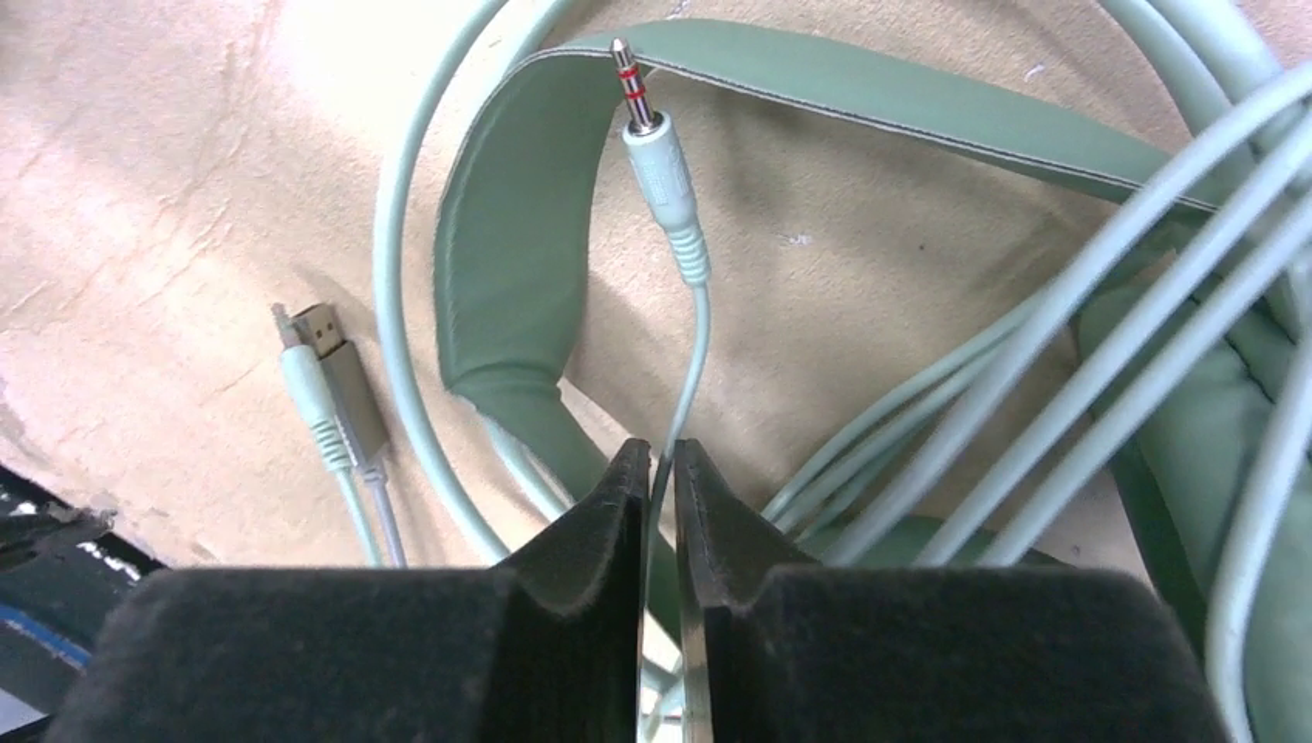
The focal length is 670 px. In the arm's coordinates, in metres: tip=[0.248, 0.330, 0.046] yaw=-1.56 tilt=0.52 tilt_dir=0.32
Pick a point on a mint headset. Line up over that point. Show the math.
Mint headset: at (1190, 383)
Where the gripper would land: (678, 406)
Offset right in the picture ≈ 0.082 m
Offset up in the picture ≈ 0.035 m
Picture right, in the arm's axes = (cos(yaw), sin(yaw)) = (cos(-1.56), sin(-1.56)) = (0.011, -1.000)
Picture up, in the arm's axes = (-sin(yaw), cos(yaw)) = (1.000, 0.011)
Move = offset right · picture right + offset up · picture up = 0.082 · (0.011, -1.000) + 0.035 · (1.000, 0.011) = (0.036, -0.082) m
Target = tip + move = (0.248, 0.330) + (0.036, -0.082) = (0.284, 0.248) m
Length of the move = √(0.036² + (-0.082)²) = 0.090 m
Already lined up (within 0.02 m)? 0.090 ≥ 0.02, so no
